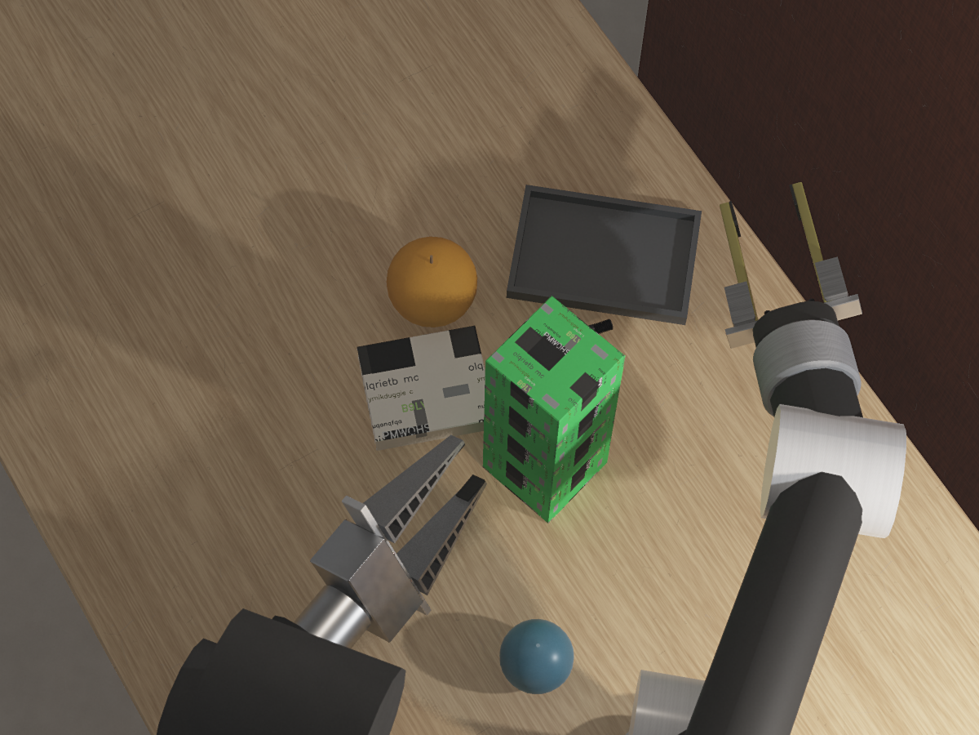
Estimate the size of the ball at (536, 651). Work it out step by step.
Real size ~ 5.5 cm
Edges: (536, 619), (536, 693)
Size in the image = 693 - 619 = 74 px
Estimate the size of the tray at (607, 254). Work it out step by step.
Real size ~ 15.1 cm
Edges: (515, 241), (694, 268)
Size in the image = sqrt((694 - 515)**2 + (268 - 241)**2) = 181 px
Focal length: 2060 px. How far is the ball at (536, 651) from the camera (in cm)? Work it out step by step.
Distance = focal length * real size / size in the image = 2060 * 5.5 / 74 = 153.1 cm
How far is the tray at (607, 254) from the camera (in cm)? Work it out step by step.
Distance = focal length * real size / size in the image = 2060 * 15.1 / 181 = 171.9 cm
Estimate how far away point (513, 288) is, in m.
1.712
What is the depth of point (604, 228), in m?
1.749
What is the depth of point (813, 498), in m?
1.430
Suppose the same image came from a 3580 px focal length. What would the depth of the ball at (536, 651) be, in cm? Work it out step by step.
Distance = focal length * real size / size in the image = 3580 * 5.5 / 74 = 266.1 cm
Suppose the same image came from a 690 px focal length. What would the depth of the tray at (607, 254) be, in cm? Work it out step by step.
Distance = focal length * real size / size in the image = 690 * 15.1 / 181 = 57.6 cm
